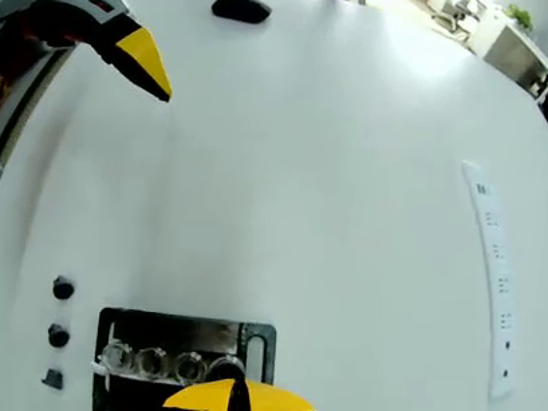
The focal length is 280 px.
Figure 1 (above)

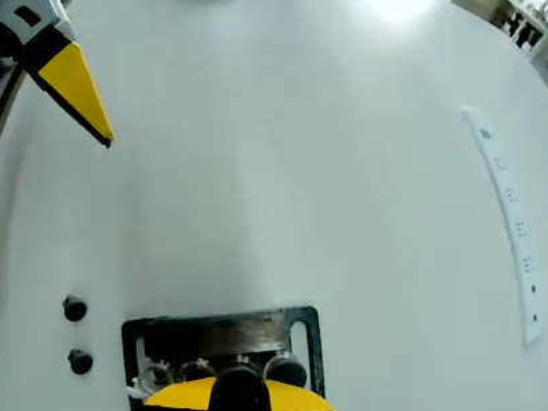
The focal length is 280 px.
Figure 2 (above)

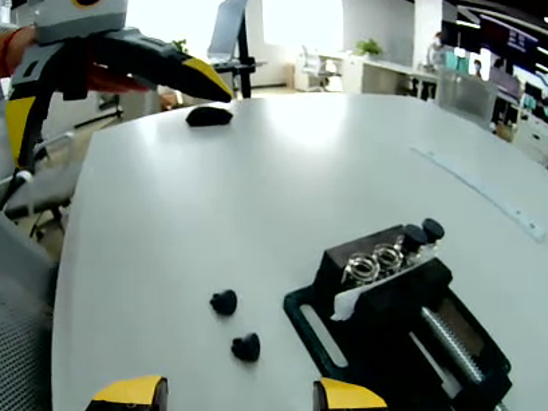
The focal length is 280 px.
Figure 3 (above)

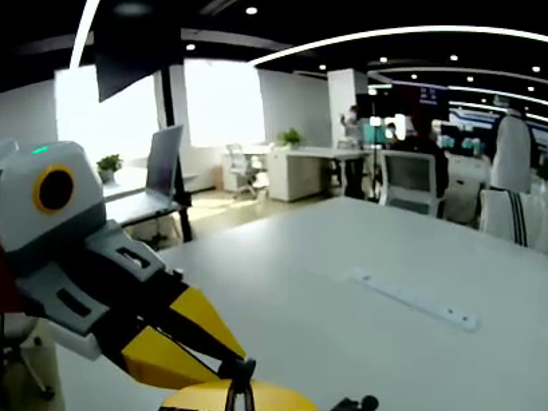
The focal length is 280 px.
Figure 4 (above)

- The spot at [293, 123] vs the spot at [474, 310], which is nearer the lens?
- The spot at [474, 310] is nearer.
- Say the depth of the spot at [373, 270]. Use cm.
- 60.8 cm.
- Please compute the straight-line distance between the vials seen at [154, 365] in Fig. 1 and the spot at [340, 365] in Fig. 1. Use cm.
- About 14.1 cm apart.
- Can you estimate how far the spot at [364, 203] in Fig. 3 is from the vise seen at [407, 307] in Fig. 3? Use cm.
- I'd say 17.8 cm.
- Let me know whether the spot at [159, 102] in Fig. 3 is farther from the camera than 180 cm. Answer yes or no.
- yes
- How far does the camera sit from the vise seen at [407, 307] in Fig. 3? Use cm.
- About 15.1 cm from the camera.
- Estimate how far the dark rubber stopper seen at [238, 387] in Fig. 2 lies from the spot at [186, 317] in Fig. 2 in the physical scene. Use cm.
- approx 8.7 cm
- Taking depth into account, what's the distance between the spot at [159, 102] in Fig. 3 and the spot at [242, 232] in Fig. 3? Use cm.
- Around 245.8 cm, point to point.
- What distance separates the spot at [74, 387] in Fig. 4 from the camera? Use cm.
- 26.7 cm.
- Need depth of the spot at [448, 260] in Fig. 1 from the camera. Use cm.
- Around 25.3 cm.
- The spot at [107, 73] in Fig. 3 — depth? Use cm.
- 21.2 cm, roughly.
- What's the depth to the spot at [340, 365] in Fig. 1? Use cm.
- Estimated at 19.4 cm.
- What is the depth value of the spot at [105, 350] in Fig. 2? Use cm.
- Roughly 15.7 cm from the viewpoint.
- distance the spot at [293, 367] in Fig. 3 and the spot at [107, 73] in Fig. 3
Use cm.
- approx 28.7 cm
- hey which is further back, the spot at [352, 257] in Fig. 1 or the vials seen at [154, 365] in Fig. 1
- I'd go with the spot at [352, 257] in Fig. 1.
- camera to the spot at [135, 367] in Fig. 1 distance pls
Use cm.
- Depth: 13.0 cm.
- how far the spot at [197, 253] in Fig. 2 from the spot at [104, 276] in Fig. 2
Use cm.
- Straight line: 7.4 cm.
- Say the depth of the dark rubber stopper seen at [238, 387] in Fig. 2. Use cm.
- Estimated at 10.1 cm.
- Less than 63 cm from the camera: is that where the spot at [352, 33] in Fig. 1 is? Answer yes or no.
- yes
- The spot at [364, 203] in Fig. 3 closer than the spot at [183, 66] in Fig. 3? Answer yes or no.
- no
